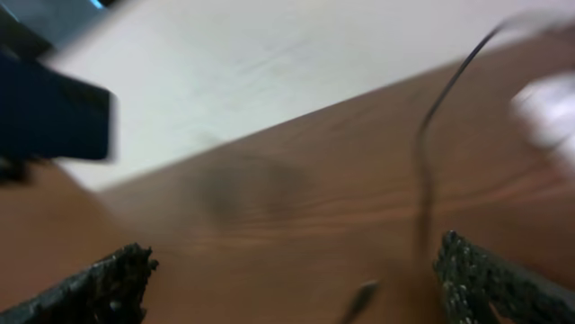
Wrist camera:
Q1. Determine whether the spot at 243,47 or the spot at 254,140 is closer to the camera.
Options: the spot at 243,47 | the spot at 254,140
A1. the spot at 243,47

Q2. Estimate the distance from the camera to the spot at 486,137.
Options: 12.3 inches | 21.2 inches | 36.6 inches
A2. 12.3 inches

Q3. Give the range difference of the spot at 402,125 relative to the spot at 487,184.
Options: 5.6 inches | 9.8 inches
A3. 5.6 inches

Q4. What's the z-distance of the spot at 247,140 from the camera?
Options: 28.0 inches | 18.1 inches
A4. 28.0 inches

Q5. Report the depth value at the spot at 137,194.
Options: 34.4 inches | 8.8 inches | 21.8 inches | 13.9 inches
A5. 34.4 inches

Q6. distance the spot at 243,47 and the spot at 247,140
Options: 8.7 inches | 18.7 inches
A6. 8.7 inches

